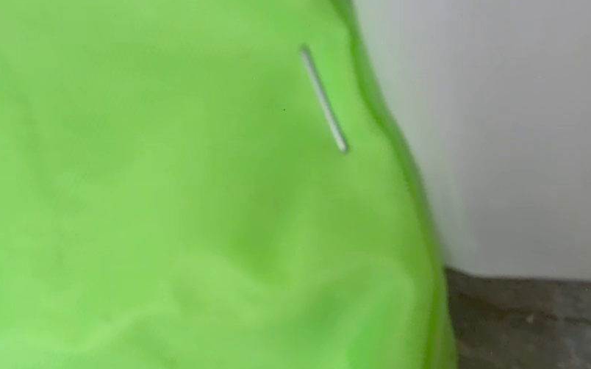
[request] Compare the depth of the surface at (364, 22) and the surface at (85, 191); which is closer to the camera?
[reply] surface at (364, 22)
[request] What's the camera depth reading for the surface at (512, 85)? Give it in centimetres. A rough figure will do.
[reply] 6
[request] What distance is the surface at (280, 59) from the camera at? Give it in centimetres. A rough figure will do.
[reply] 7
[request] is the surface at (1, 126) more distant from the lens than the surface at (505, 167)
Answer yes or no.
[reply] yes
[request] The surface at (527, 92): more than 5 centimeters from the lens or not? Answer yes or no.
[reply] yes
[request] How long would a straight line from the surface at (1, 126) to the surface at (85, 191) be? Give it in centimetres. A rough figure will do.
[reply] 2
[request] How far is the surface at (527, 92) located from the surface at (280, 59)? Give it in centimetres. A rough figure will do.
[reply] 3
[request] Please compute the straight-line distance between the surface at (512, 85) and the surface at (364, 22). Give it in centimetres. A rough figure will do.
[reply] 2
